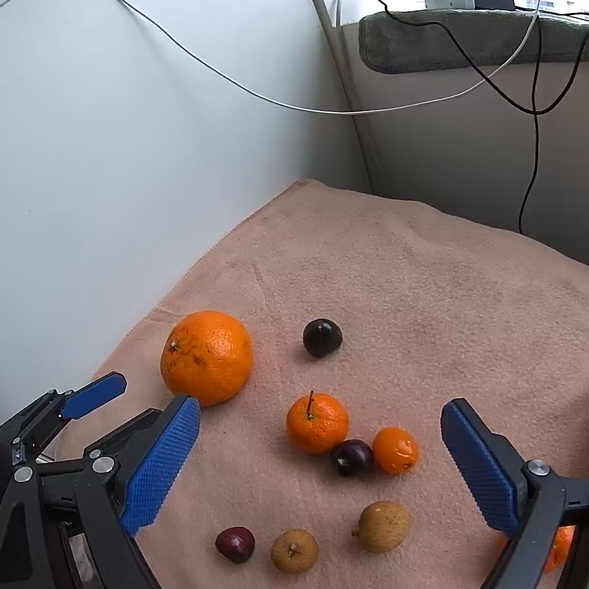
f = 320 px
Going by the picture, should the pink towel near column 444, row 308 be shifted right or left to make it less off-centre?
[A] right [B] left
[B]
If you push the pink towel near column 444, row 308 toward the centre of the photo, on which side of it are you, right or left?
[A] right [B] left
[A]
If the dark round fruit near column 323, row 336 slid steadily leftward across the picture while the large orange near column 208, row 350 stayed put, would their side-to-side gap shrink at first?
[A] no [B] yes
[B]
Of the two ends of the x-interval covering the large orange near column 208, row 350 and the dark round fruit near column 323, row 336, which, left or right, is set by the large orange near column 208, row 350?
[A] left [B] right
[A]
